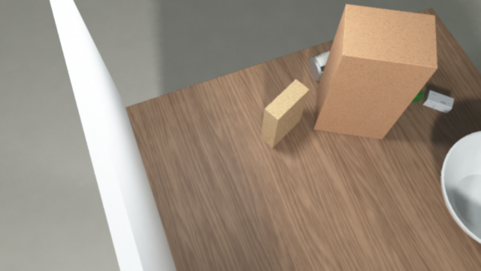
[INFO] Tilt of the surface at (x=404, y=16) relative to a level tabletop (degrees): 0°
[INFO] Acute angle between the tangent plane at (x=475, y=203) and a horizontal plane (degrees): 0°
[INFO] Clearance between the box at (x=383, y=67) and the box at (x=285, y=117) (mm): 30mm
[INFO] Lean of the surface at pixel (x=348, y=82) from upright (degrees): 0°
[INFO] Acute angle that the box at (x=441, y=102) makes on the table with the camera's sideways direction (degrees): 23°
